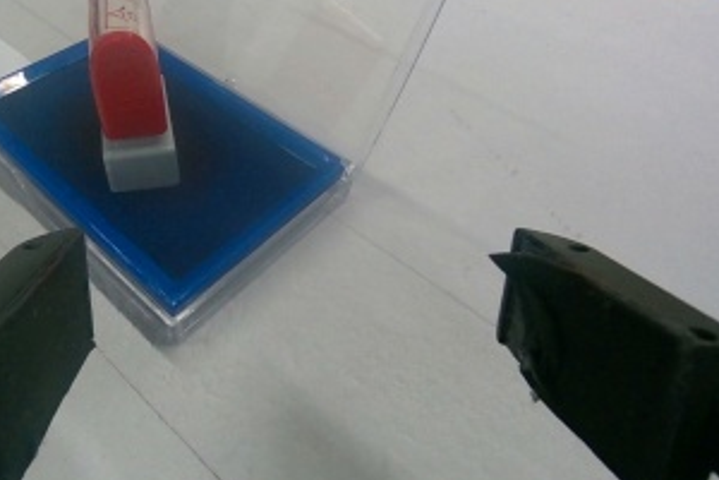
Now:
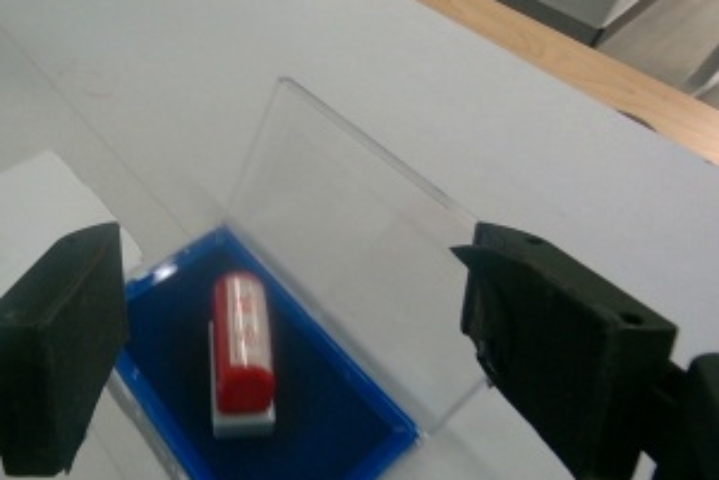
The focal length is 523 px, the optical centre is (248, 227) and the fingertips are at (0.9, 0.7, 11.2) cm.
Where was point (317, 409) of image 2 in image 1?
[230, 161]
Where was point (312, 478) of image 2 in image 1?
[226, 218]
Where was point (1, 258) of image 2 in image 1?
out of view
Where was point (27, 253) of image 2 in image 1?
out of view
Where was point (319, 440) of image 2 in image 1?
[233, 185]
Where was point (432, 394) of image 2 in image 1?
[358, 136]
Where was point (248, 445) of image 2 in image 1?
[150, 196]
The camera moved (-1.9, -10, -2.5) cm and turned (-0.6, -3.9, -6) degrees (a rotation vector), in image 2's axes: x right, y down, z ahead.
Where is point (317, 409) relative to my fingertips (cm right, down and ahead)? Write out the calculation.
Match in image 1: (230, 161)
Lens distortion: small
Corrected for the turn = (230, 161) rotated by (0.6, 3.9, 6) degrees = (273, 156)
Parallax in y = 156 - 409 = -253 px
Pixels from centre = 156 - 227 = -71 px
Depth = (focal length * move down - pixels from centre * move ahead) / parallax = (523 * (-10) - (-71) * (-2.5)) / (-253) = (-5230 - 177.5) / (-253) = -5407.5 / (-253) = 21.4 cm
Right of the camera = (x - centre x) * depth / focal length = (317 - 248) * 21.4 / 523 = 2.8 cm
Down from the camera = (y - centre y) * depth / focal length = (409 - 227) * 21.4 / 523 = 7.4 cm
From the fingertips = (right, down, depth) - fingertips = (2.8, 7.4, 21.4) - (0.9, 0.7, 11.2) = (1.9, 6.7, 10.2) cm
Between the fingers? no
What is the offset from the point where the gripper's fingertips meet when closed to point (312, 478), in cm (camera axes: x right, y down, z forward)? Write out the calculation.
Match in image 1: (226, 218)
Lens distortion: small
Corrected for the turn = (226, 218) rotated by (0.6, 3.9, 6) degrees = (263, 212)
Parallax in y = 212 - 478 = -266 px
Pixels from centre = 212 - 227 = -15 px
Depth = (focal length * move down - pixels from centre * move ahead) / parallax = (523 * (-10) - (-15) * (-2.5)) / (-266) = (-5230 - 37.5) / (-266) = -5267.5 / (-266) = 19.8 cm
Right of the camera = (x - centre x) * depth / focal length = (312 - 248) * 19.8 / 523 = 2.4 cm
Down from the camera = (y - centre y) * depth / focal length = (478 - 227) * 19.8 / 523 = 9.5 cm
From the fingertips = (right, down, depth) - fingertips = (2.4, 9.5, 19.8) - (0.9, 0.7, 11.2) = (1.5, 8.8, 8.6) cm
Between the fingers? no
